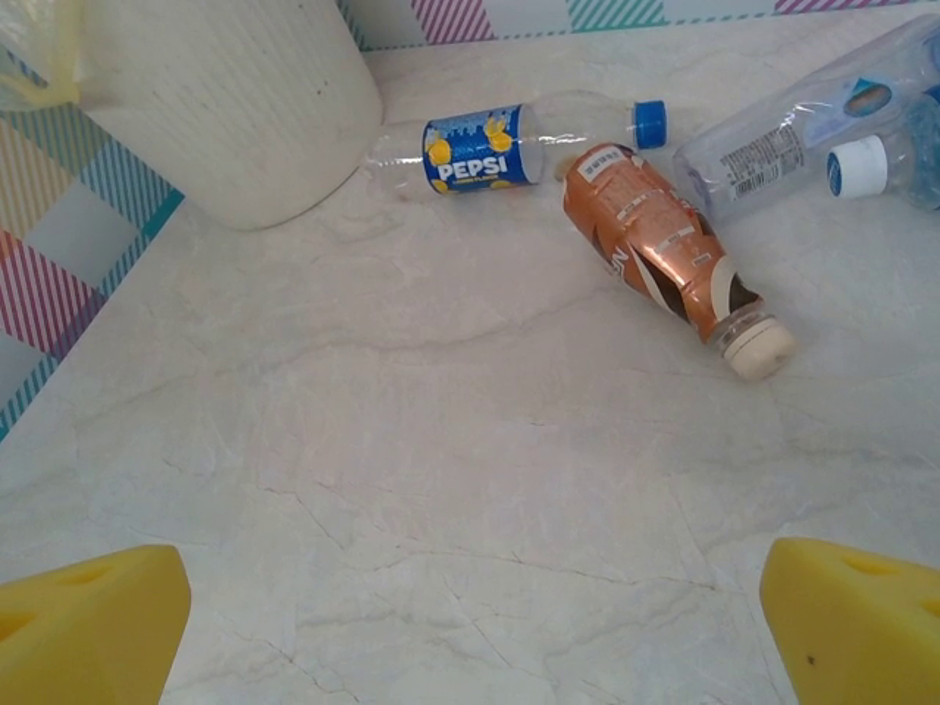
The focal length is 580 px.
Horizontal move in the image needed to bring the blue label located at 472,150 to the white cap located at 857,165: right.
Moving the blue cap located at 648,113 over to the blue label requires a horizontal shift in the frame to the left.
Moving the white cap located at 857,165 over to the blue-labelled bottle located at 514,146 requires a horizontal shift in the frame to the left.
